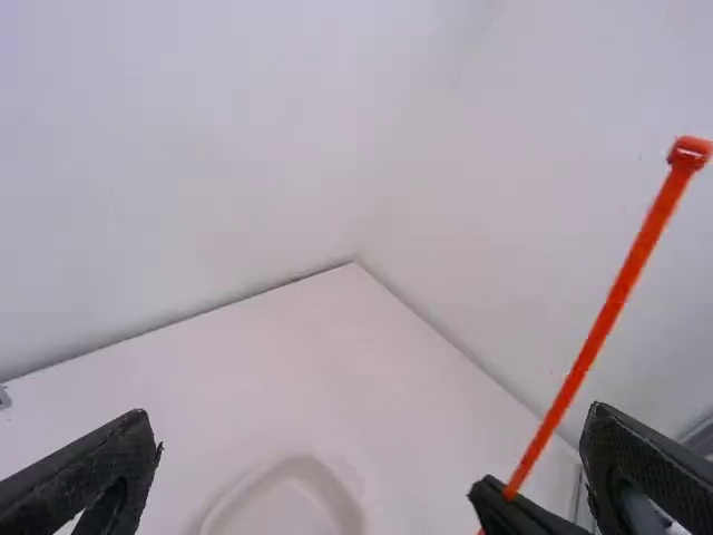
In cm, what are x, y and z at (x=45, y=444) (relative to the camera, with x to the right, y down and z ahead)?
(-33.3, 17.9, 44.6)

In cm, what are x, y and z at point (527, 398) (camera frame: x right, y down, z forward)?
(36.5, 28.7, 98.1)

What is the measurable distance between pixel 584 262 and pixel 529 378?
0.938 feet

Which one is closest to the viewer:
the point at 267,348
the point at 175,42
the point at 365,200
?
the point at 175,42

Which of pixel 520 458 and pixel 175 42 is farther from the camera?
pixel 520 458

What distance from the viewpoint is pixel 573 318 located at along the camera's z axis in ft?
2.954

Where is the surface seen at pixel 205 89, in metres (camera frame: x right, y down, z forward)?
(-0.171, -0.194, 0.460)

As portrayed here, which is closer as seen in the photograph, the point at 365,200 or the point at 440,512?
the point at 440,512

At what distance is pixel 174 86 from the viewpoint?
16.90 inches

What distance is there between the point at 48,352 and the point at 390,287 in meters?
0.735

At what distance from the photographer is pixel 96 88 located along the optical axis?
0.373 meters

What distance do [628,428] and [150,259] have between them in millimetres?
581

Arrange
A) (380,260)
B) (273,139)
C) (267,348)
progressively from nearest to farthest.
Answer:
(273,139), (267,348), (380,260)

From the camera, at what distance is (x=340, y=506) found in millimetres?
535

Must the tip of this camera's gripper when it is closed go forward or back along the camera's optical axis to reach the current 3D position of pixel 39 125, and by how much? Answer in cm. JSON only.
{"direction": "forward", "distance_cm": 26.2}

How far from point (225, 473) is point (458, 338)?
65.6cm

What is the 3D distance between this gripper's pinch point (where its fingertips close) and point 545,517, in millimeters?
186

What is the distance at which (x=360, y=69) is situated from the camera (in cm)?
64.4

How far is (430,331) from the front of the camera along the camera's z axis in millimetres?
1036

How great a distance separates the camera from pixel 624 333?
0.858 metres

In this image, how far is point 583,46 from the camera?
0.792m

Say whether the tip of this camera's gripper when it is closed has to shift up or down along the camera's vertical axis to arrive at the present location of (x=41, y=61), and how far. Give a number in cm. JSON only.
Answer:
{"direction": "up", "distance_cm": 19.5}

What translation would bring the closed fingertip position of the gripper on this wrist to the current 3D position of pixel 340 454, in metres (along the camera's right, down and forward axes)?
(-0.038, 0.228, 0.528)

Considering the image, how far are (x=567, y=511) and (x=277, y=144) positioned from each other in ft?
2.595

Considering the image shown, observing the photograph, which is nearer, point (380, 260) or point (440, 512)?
point (440, 512)

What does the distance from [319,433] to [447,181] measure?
0.609 m

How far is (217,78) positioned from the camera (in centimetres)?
46.2
